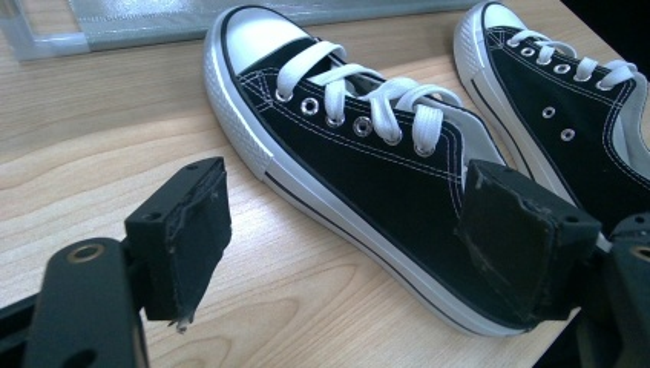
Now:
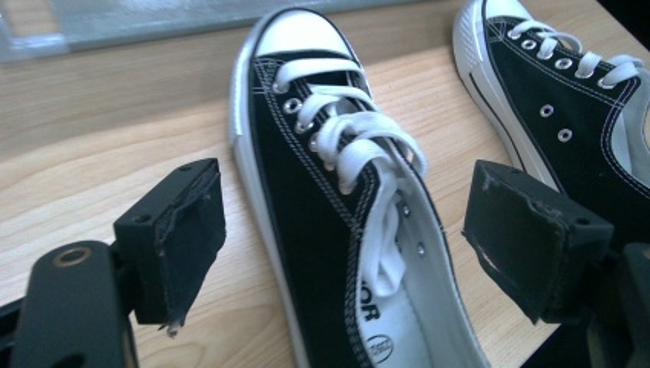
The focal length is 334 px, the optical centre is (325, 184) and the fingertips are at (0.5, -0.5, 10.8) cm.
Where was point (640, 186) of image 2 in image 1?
[643, 180]
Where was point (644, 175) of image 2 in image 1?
[645, 171]
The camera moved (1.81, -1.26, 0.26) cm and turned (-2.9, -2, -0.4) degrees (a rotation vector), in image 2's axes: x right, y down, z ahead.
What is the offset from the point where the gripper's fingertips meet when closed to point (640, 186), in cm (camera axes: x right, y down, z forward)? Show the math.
Same point in image 1: (643, 180)
Lens distortion: small
With the camera's turn undone = (643, 180) rotated by (2.9, 2, 0.4) degrees = (667, 165)
Parallax in x = 667 - 640 = 27 px
Pixels from centre = 667 - 325 = 342 px
Depth = (focal length * move right - pixels from centre * move ahead) / parallax = (334 * 1.81 - 342 * 0.26) / 27 = (604.54 - 88.92) / 27 = 515.62 / 27 = 19.1 cm
Right of the camera: about 18.2 cm
Down from the camera: about 0.1 cm
From the fingertips = (right, down, depth) - fingertips = (18.2, 0.1, 19.1) - (0.5, -0.5, 10.8) = (17.7, 0.6, 8.3) cm
Is that point where the fingertips would close? no
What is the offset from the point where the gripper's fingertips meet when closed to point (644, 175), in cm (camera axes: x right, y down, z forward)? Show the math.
Same point in image 1: (645, 171)
Lens distortion: small
With the camera's turn undone = (645, 171) rotated by (2.9, 2, 0.4) degrees = (669, 156)
Parallax in x = 669 - 644 = 25 px
Pixels from centre = 669 - 325 = 344 px
Depth = (focal length * move right - pixels from centre * move ahead) / parallax = (334 * 1.81 - 344 * 0.26) / 25 = (604.54 - 89.44) / 25 = 515.1 / 25 = 20.6 cm
Right of the camera: about 19.9 cm
Down from the camera: about -0.5 cm
From the fingertips = (right, down, depth) - fingertips = (19.9, -0.5, 20.6) - (0.5, -0.5, 10.8) = (19.4, 0.0, 9.8) cm
Is that point where the fingertips would close? no
